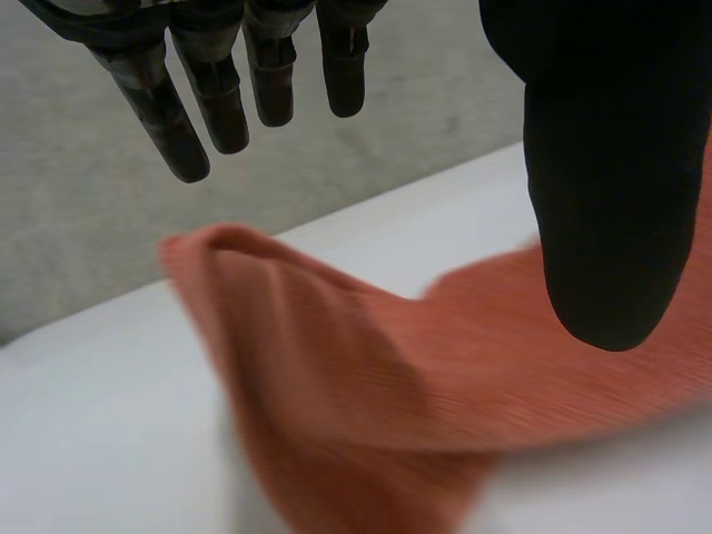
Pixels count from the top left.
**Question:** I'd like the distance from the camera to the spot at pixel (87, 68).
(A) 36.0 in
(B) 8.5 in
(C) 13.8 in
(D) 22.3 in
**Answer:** (D) 22.3 in

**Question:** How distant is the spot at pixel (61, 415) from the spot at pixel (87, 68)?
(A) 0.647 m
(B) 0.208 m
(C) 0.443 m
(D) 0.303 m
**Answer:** (C) 0.443 m

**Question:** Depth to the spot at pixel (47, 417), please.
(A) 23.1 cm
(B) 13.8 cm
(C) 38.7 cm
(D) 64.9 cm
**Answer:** (C) 38.7 cm

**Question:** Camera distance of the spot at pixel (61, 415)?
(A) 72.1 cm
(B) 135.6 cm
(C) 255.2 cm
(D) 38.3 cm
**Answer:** (D) 38.3 cm

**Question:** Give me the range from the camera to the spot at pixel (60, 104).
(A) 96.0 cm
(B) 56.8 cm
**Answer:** (B) 56.8 cm

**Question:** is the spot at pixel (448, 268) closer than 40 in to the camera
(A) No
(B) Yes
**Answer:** (B) Yes

